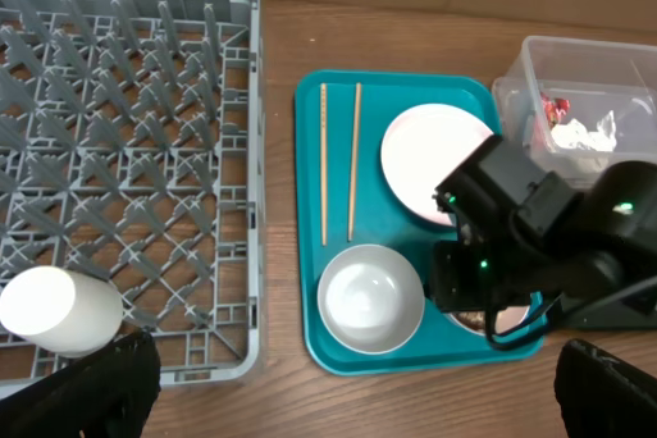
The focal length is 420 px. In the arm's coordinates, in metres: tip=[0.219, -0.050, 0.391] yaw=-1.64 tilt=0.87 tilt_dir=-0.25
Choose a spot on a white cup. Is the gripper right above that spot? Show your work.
White cup: pixel (58, 305)
Going straight down, the gripper lands at: (284, 373)
Error right in the image ≈ -0.190 m
Error up in the image ≈ 0.048 m
Image right, in the arm's axes = (cos(yaw), sin(yaw)) = (cos(-1.64), sin(-1.64)) = (-0.069, -0.998)
Image up, in the arm's axes = (-sin(yaw), cos(yaw)) = (0.998, -0.069)
Move = error right · image right + error up · image up = -0.190 · (-0.069, -0.998) + 0.048 · (0.998, -0.069) = (0.061, 0.186) m
Goal = tip + move = (0.219, -0.050) + (0.061, 0.186) = (0.280, 0.136) m
Distance to move = √(0.061² + 0.186²) = 0.196 m
Lined up (within 0.02 m)? 0.196 ≥ 0.02, so no
